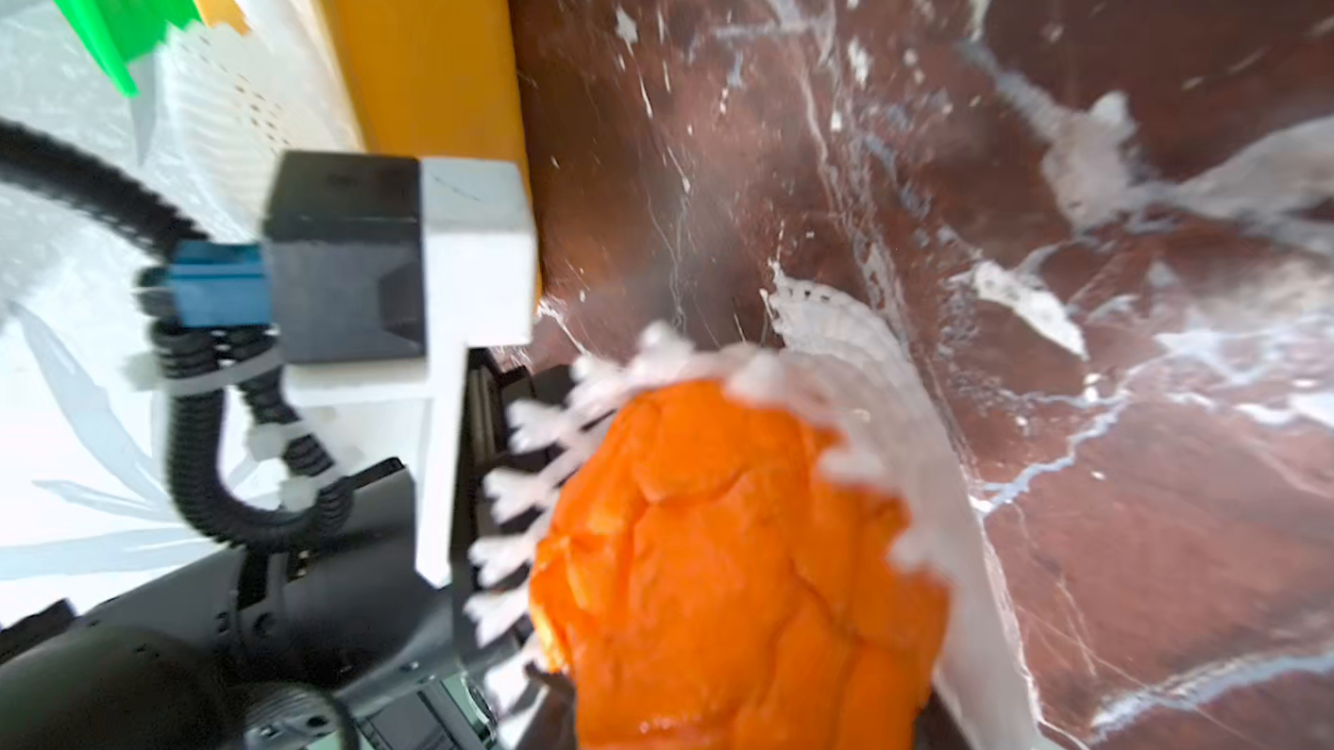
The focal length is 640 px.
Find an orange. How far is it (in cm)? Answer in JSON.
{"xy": [734, 625], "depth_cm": 7.4}
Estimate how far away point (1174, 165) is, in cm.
10.7
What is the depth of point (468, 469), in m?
0.172
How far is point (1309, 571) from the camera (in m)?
0.123
